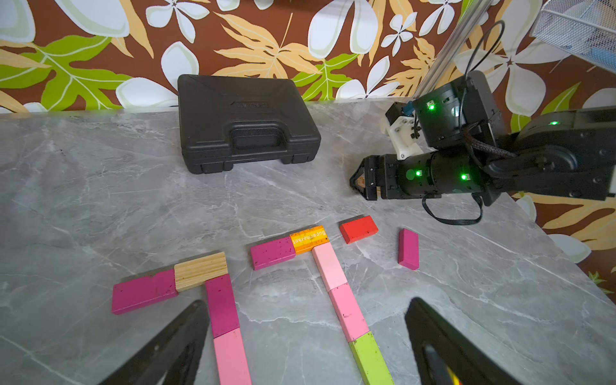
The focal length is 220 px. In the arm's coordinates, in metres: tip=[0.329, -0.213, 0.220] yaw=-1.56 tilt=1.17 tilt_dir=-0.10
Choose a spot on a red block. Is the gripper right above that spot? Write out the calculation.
Red block: pixel (358, 229)
Where the gripper would land: (262, 354)
Error right in the picture ≈ 0.136 m
Error up in the picture ≈ 0.161 m
Picture right, in the arm's axes = (cos(yaw), sin(yaw)) = (cos(-1.56), sin(-1.56)) = (0.011, -1.000)
Picture up, in the arm's axes = (-sin(yaw), cos(yaw)) = (1.000, 0.011)
Move = error right × picture right + error up × picture up = 0.136 × (0.011, -1.000) + 0.161 × (1.000, 0.011) = (0.162, -0.134) m
Goal = tip + move = (0.329, -0.213) + (0.162, -0.134) = (0.491, -0.347) m
Distance to move = √(0.162² + (-0.134)²) = 0.210 m
Lined up (within 0.02 m)? 0.210 ≥ 0.02, so no
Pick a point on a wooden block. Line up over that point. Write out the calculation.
Wooden block: pixel (202, 269)
Where the gripper would land: (262, 354)
Error right in the picture ≈ -0.087 m
Error up in the picture ≈ 0.079 m
Picture right, in the arm's axes = (cos(yaw), sin(yaw)) = (cos(-1.56), sin(-1.56)) = (0.011, -1.000)
Picture up, in the arm's axes = (-sin(yaw), cos(yaw)) = (1.000, 0.011)
Move = error right × picture right + error up × picture up = -0.087 × (0.011, -1.000) + 0.079 × (1.000, 0.011) = (0.078, 0.088) m
Goal = tip + move = (0.329, -0.213) + (0.078, 0.088) = (0.407, -0.125) m
Distance to move = √(0.078² + 0.088²) = 0.118 m
Already lined up (within 0.02 m)? 0.118 ≥ 0.02, so no
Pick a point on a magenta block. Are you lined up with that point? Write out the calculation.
Magenta block: pixel (142, 292)
Where the gripper would land: (262, 354)
Error right in the picture ≈ -0.143 m
Error up in the picture ≈ 0.051 m
Picture right, in the arm's axes = (cos(yaw), sin(yaw)) = (cos(-1.56), sin(-1.56)) = (0.011, -1.000)
Picture up, in the arm's axes = (-sin(yaw), cos(yaw)) = (1.000, 0.011)
Move = error right × picture right + error up × picture up = -0.143 × (0.011, -1.000) + 0.051 × (1.000, 0.011) = (0.049, 0.144) m
Goal = tip + move = (0.329, -0.213) + (0.049, 0.144) = (0.378, -0.069) m
Distance to move = √(0.049² + 0.144²) = 0.152 m
Lined up (within 0.02 m)? 0.152 ≥ 0.02, so no
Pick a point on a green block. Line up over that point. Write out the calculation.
Green block: pixel (366, 353)
Where the gripper would land: (262, 354)
Error right in the picture ≈ 0.124 m
Error up in the picture ≈ 0.002 m
Picture right, in the arm's axes = (cos(yaw), sin(yaw)) = (cos(-1.56), sin(-1.56)) = (0.011, -1.000)
Picture up, in the arm's axes = (-sin(yaw), cos(yaw)) = (1.000, 0.011)
Move = error right × picture right + error up × picture up = 0.124 × (0.011, -1.000) + 0.002 × (1.000, 0.011) = (0.003, -0.124) m
Goal = tip + move = (0.329, -0.213) + (0.003, -0.124) = (0.332, -0.337) m
Distance to move = √(0.003² + (-0.124)²) = 0.124 m
Already lined up (within 0.02 m)? 0.124 ≥ 0.02, so no
